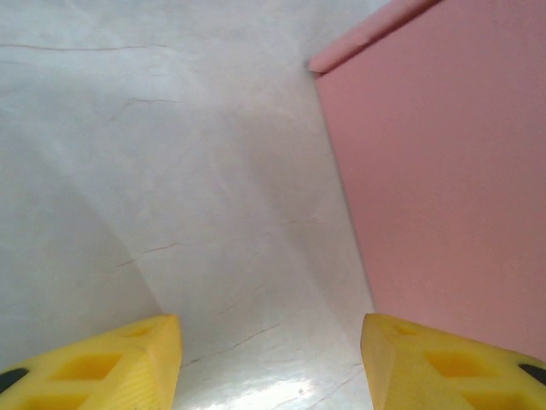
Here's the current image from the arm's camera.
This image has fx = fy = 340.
Of pixel (539, 172) and pixel (410, 142), the one farther from the camera is pixel (410, 142).
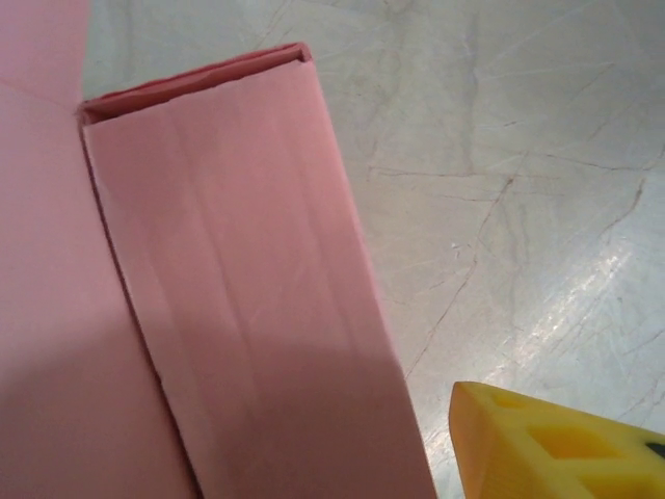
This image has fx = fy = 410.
Of pixel (425, 470) and pixel (575, 267), the one farther from the camera is pixel (575, 267).
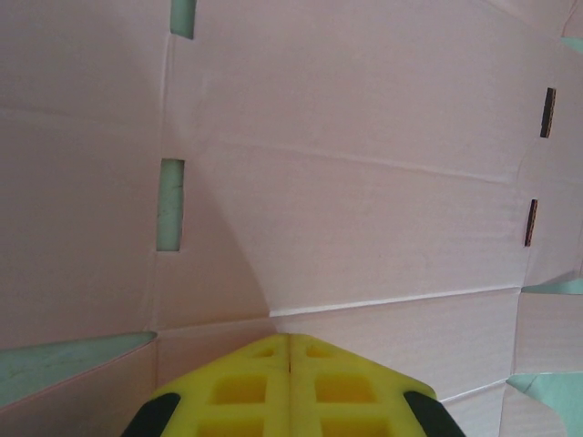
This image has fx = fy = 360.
Of pixel (83, 281) and pixel (348, 73), the one farther from the camera is pixel (348, 73).
